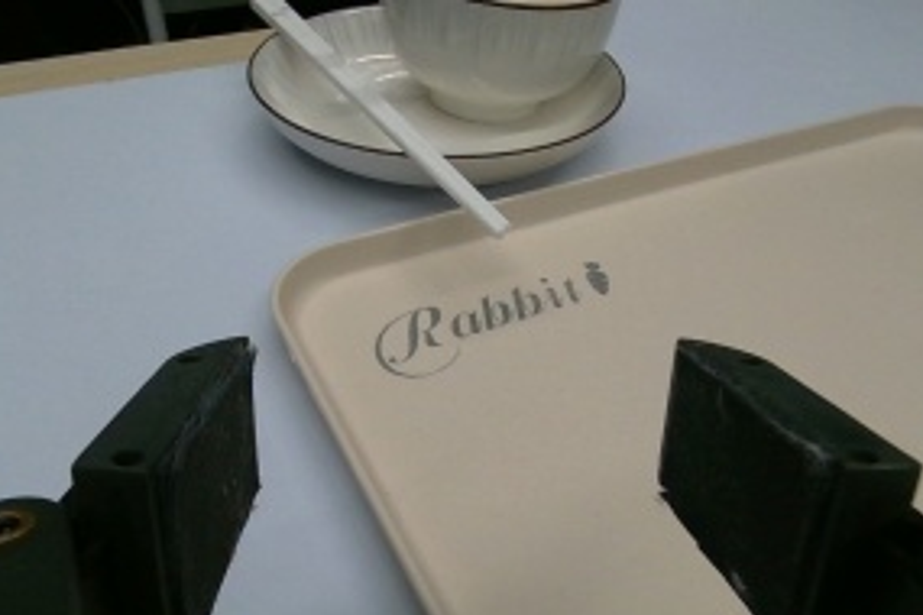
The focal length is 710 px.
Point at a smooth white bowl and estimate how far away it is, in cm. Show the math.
Position in the image: (500, 56)
Opposite edges: (406, 61), (597, 61)
Apparent size = 597 − 406 = 191 px
Physical size ≈ 8.9 cm
Distance from the camera = focal length × physical size / apparent size = 710 × 8.9 / 191 = 33.1 cm
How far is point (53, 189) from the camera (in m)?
0.313
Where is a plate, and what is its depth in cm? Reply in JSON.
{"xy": [335, 118], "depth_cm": 35.3}
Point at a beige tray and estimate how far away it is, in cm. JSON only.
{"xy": [872, 247], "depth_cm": 30.2}
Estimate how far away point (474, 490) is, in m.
0.207
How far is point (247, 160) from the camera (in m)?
0.337
